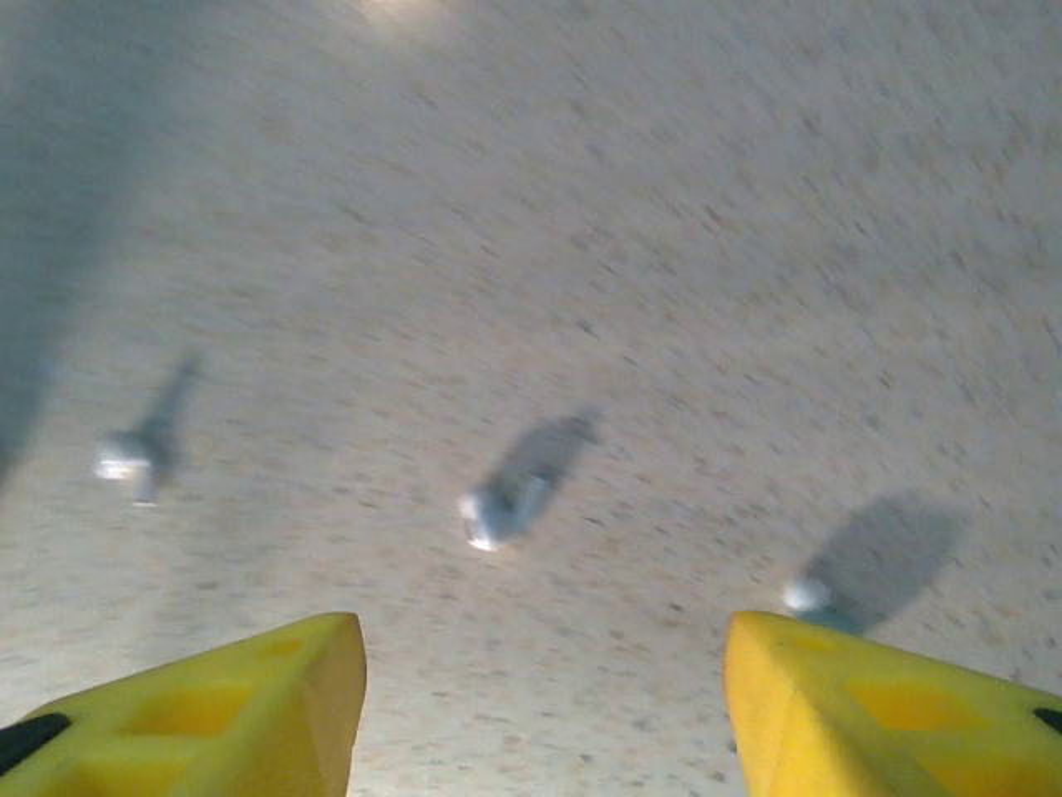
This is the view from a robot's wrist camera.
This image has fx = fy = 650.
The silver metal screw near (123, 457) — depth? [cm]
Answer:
26.6 cm
